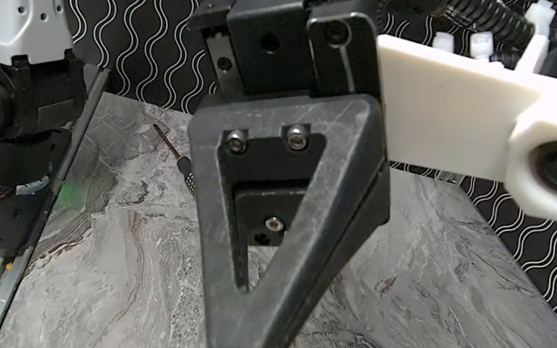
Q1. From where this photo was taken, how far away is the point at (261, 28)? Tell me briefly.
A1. It's 15.3 centimetres away.

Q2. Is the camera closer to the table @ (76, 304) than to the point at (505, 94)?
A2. no

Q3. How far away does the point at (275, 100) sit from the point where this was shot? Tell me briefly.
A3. The depth is 15.9 centimetres.

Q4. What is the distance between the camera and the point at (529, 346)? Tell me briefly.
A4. Roughly 58.1 centimetres.

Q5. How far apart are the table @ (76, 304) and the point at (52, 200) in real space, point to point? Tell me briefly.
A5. Somewhere around 13.4 centimetres.

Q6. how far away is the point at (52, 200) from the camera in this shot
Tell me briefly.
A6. Roughly 46.3 centimetres from the viewpoint.

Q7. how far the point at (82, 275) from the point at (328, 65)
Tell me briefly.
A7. It comes to 35.5 centimetres.

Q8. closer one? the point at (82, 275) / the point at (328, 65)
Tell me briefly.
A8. It looks like the point at (328, 65) is nearer.

